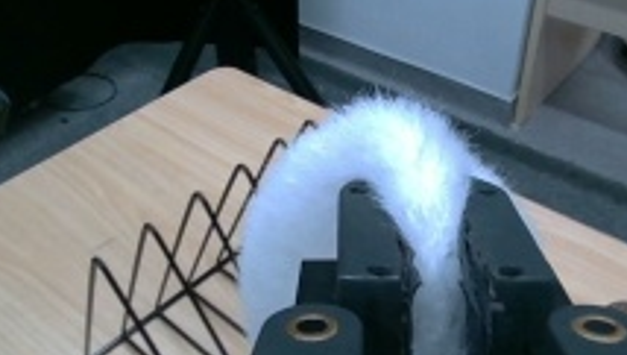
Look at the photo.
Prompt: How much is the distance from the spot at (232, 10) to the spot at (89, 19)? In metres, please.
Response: Around 0.403 m, point to point.

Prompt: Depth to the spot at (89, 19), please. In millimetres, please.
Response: Close to 1748 mm.

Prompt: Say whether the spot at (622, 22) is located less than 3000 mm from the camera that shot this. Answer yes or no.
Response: Yes.

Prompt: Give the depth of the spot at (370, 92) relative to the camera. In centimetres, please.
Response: Around 184.7 cm.

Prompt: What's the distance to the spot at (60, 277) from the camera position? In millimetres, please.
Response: Somewhere near 547 mm.

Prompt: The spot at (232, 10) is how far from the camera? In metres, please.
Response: About 1.650 m.

